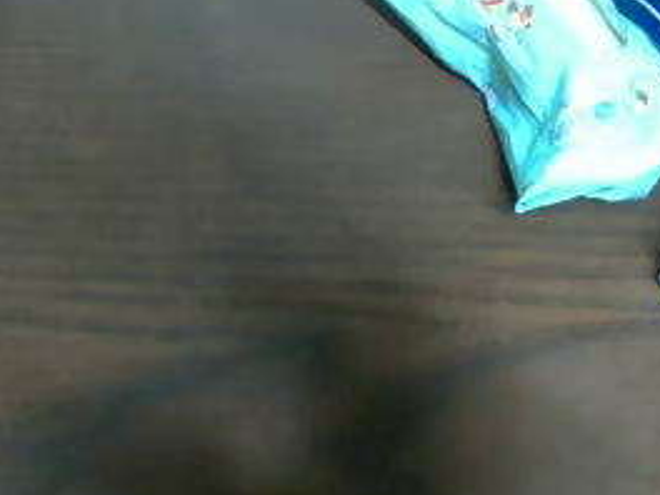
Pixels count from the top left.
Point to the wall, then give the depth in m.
There isn't a wall in this view.

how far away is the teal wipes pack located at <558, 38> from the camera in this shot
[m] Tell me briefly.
The teal wipes pack located at <558, 38> is at a depth of 0.256 m.

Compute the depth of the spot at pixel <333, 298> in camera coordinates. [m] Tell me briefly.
The spot at pixel <333, 298> has a depth from the camera of 0.241 m.

